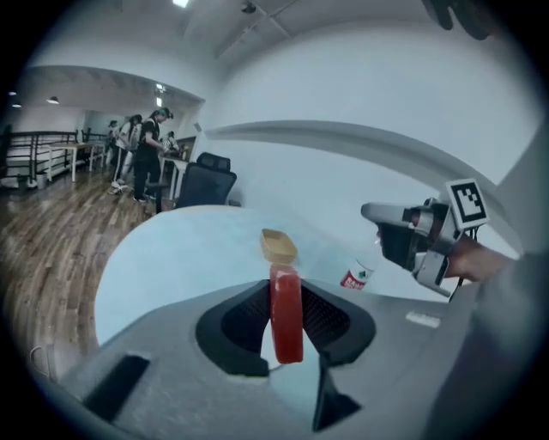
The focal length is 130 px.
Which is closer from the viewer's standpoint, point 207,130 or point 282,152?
point 282,152

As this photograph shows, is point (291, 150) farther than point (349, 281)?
Yes

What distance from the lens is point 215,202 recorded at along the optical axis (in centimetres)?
126.1

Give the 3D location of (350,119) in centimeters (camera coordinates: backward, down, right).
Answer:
(-61.9, -61.7, 45.4)

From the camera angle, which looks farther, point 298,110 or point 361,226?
point 298,110

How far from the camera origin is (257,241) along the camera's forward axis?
50.8 cm

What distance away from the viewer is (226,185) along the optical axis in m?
1.294

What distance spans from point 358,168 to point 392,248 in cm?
76.8

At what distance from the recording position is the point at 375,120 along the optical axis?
53.0 cm

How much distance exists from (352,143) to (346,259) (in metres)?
0.769

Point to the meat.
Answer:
[286, 314]

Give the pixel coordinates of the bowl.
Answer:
(279, 247)

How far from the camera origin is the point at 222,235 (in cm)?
46.0

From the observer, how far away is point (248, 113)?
124.6cm

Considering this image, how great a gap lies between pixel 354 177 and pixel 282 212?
648mm

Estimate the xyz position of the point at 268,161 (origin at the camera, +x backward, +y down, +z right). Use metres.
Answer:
(-1.252, -0.587, -0.080)

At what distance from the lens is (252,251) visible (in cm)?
43.8

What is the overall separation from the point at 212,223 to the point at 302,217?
69.8 centimetres

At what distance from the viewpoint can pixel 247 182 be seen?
146.6cm
